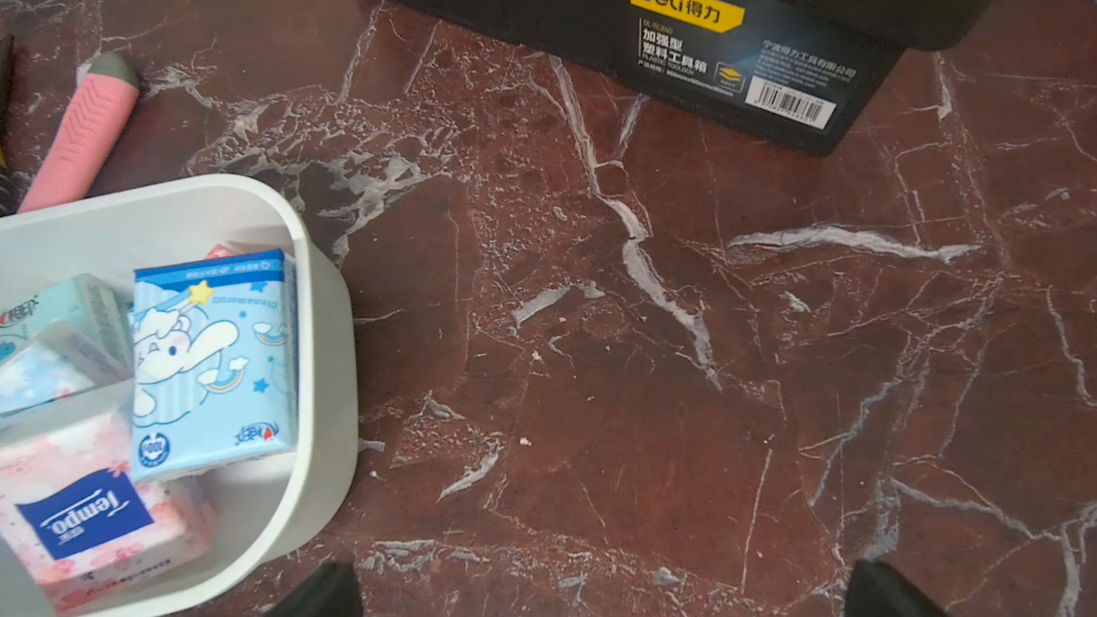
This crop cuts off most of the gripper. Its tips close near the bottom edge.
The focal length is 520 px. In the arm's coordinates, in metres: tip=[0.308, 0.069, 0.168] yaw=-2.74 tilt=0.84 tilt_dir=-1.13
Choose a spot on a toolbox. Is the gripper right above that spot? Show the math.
Toolbox: at (672, 21)
Spot straight below the gripper: (615, 544)
Offset right in the picture ≈ 0.028 m
Offset up in the picture ≈ 0.216 m
Picture right, in the arm's axes = (cos(yaw), sin(yaw)) = (cos(-2.74), sin(-2.74)) = (-0.920, -0.391)
Picture up, in the arm's axes = (-sin(yaw), cos(yaw)) = (0.391, -0.920)
Move = offset right * picture right + offset up * picture up = 0.028 * (-0.920, -0.391) + 0.216 * (0.391, -0.920) = (0.059, -0.210) m
Target = tip + move = (0.308, 0.069) + (0.059, -0.210) = (0.367, -0.141) m
Distance to move = sqrt(0.059^2 + (-0.210)^2) = 0.218 m
Lined up (within 0.02 m)? 0.218 >= 0.02, so no
